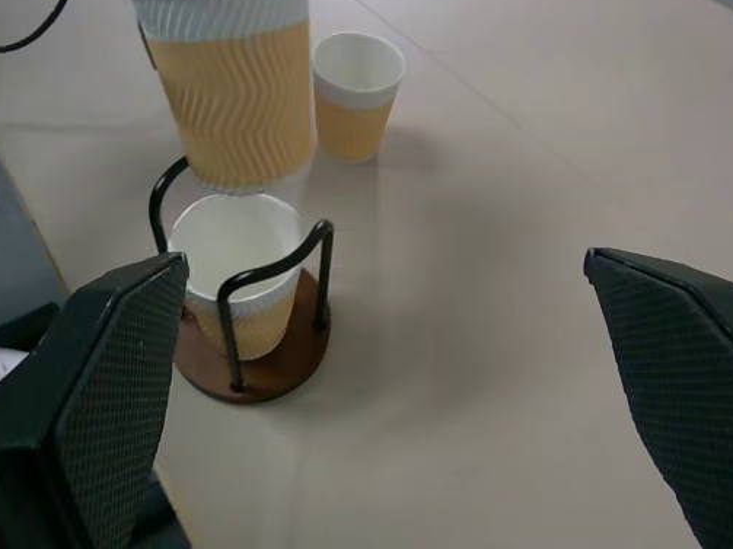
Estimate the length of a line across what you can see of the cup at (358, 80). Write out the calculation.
Real span ≈ 9.7 cm
Opposite edges: (358, 34), (358, 160)
Span in pixels = 160 - 34 = 126 px
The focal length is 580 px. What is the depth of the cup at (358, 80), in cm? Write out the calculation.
Distance = focal length * real span / span in pixels = 580 * 9.7 / 126 = 44.7 cm
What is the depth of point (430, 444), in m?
0.33
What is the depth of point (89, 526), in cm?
6.3
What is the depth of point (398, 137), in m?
0.48
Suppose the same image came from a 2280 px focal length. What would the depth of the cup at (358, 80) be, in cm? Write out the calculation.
Distance = focal length * real span / span in pixels = 2280 * 9.7 / 126 = 175.5 cm
